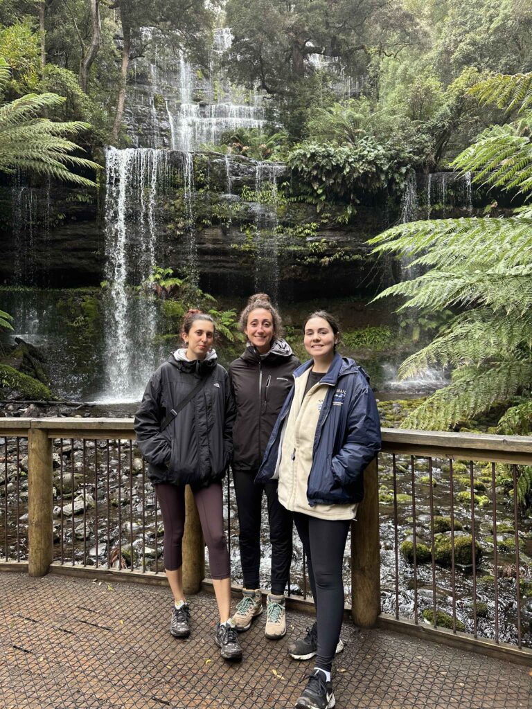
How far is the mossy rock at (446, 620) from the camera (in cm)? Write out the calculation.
Edges: (421, 614), (464, 624)
Real size ~ 31.4 cm
Apparent size = sqrt((464 - 421)**2 + (624 - 614)**2) = 44 px
Focal length ~ 470 px
Depth = focal length * real size / apparent size = 470 * 31.4 / 44 = 335.4 cm
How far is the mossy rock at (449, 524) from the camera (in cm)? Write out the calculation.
Edges: (432, 527), (463, 526)
Real size ~ 32.9 cm
Apparent size = sqrt((463 - 432)**2 + (527 - 526)**2) = 31 px
Depth = focal length * real size / apparent size = 470 * 32.9 / 31 = 498.8 cm
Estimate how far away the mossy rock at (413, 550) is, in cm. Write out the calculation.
Edges: (399, 548), (431, 557)
Real size ~ 31.6 cm
Apparent size = sqrt((431 - 399)**2 + (557 - 548)**2) = 33 px
Depth = focal length * real size / apparent size = 470 * 31.6 / 33 = 450.1 cm
